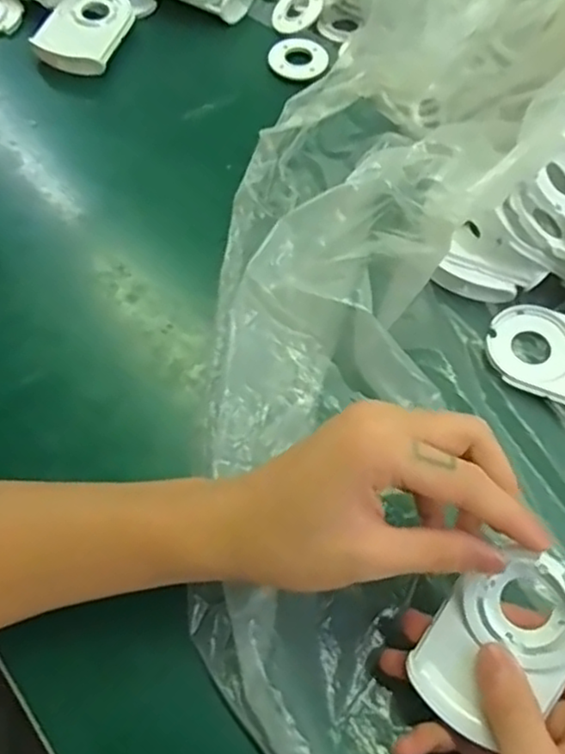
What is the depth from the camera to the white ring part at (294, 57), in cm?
51.9
